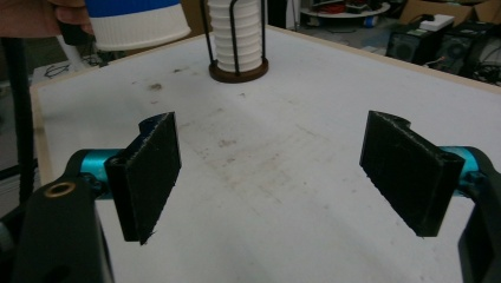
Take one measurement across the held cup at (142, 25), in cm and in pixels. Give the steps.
True span ~ 7.0 cm
Endpoints: (92, 25), (188, 25)
Apparent span = 188 - 92 = 96 px
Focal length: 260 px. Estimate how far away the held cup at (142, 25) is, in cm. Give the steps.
Distance = focal length * true span / apparent span = 260 * 7.0 / 96 = 19.0 cm
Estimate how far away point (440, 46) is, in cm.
142.5
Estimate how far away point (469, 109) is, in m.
0.319
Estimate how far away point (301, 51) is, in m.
0.515
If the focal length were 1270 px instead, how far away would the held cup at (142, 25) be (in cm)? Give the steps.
Distance = focal length * true span / apparent span = 1270 * 7.0 / 96 = 92.6 cm
